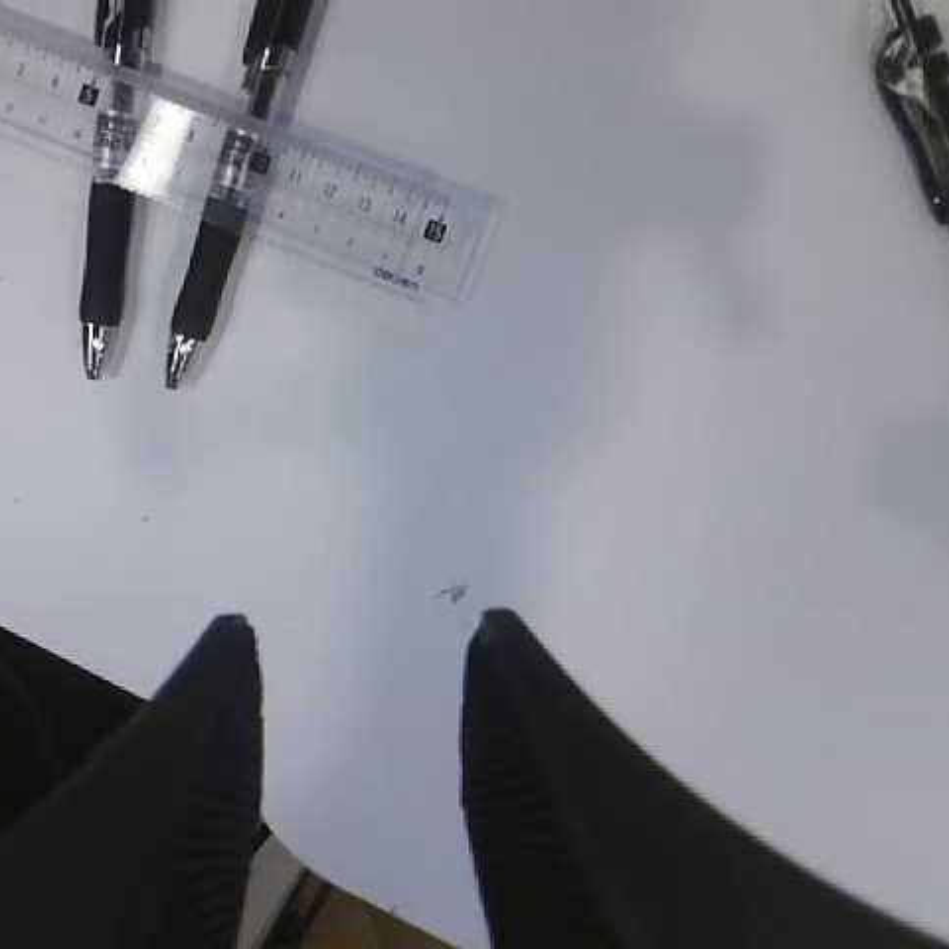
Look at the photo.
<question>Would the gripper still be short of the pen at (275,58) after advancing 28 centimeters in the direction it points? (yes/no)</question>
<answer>No.</answer>
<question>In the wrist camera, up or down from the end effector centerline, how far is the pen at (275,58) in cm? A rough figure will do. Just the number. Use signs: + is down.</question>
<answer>-6</answer>
